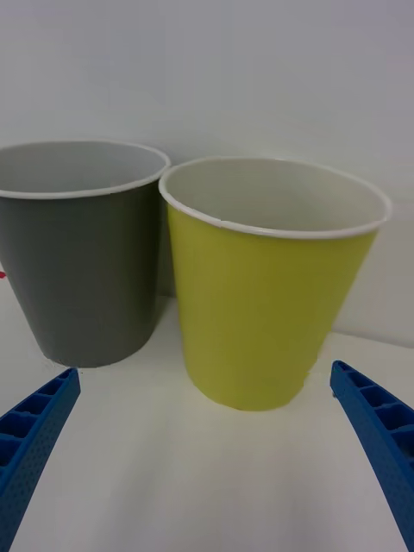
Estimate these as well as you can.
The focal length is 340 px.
With sorted(objs, key=lambda o: -o.x), would the gray bin at (82, 260) appear before or after a detection at the image's centre column?
a) before b) after
Answer:
b)
If the gray bin at (82, 260) were shoved to the right across the picture, would it head toward the middle or the edge?
a) the edge b) the middle
Answer:
b)
